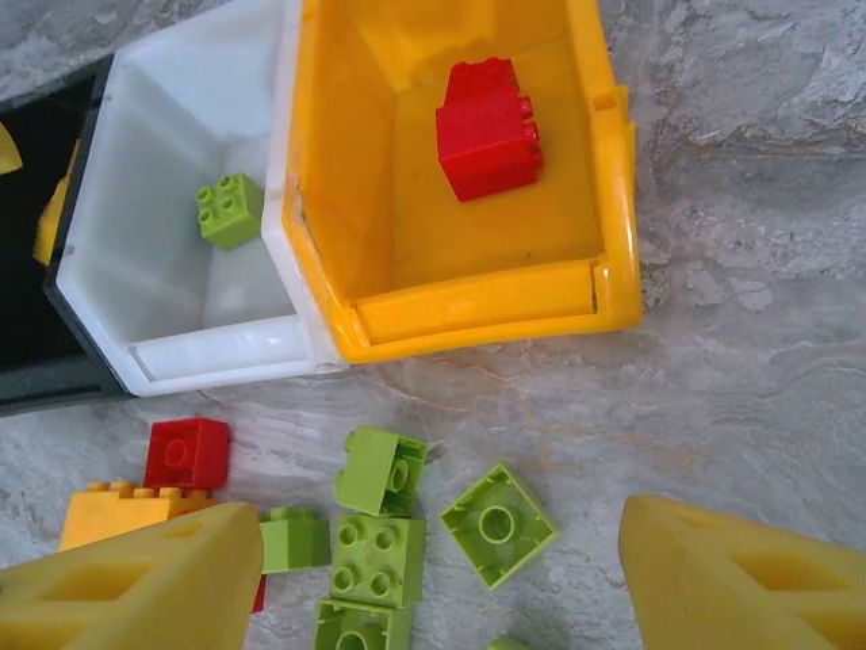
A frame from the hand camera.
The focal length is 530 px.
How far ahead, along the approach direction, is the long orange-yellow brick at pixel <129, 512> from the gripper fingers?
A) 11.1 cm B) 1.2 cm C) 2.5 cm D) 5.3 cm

A) 11.1 cm

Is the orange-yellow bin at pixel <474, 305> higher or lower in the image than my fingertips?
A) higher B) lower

A) higher

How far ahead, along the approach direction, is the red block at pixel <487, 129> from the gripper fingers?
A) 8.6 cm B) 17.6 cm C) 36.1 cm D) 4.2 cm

B) 17.6 cm

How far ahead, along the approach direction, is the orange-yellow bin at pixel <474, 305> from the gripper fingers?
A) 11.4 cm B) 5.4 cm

A) 11.4 cm

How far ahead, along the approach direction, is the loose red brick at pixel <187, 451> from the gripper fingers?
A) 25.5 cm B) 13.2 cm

B) 13.2 cm

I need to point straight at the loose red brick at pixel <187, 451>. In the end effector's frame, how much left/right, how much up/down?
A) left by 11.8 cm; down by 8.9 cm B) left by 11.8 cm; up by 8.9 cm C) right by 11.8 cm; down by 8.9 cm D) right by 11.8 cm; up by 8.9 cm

A) left by 11.8 cm; down by 8.9 cm

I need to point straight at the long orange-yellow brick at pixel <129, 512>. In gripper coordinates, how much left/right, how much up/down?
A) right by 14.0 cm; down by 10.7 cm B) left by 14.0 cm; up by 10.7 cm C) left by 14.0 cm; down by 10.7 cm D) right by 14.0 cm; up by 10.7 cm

C) left by 14.0 cm; down by 10.7 cm

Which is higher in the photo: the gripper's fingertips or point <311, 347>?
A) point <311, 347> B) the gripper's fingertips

A) point <311, 347>

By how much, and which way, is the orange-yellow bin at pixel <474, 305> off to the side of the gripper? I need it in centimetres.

Right by 1.4 cm.

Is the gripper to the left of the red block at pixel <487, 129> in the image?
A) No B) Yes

B) Yes

